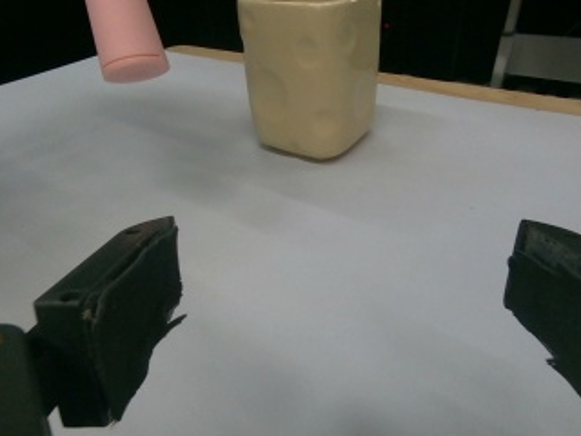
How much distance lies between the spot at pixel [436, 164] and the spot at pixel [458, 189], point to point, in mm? I'd say 35 millimeters.
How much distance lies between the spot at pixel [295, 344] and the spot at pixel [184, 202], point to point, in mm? I'd say 139 millimeters.
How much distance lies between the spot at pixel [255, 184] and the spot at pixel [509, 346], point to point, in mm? I'd say 186 millimeters.
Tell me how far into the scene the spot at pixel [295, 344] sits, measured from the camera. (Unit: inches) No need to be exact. The spot at pixel [295, 344] sits about 7 inches away.
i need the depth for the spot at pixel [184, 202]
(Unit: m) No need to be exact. Roughly 0.27 meters.
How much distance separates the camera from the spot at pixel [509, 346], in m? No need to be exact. The spot at pixel [509, 346] sits about 0.17 meters away.
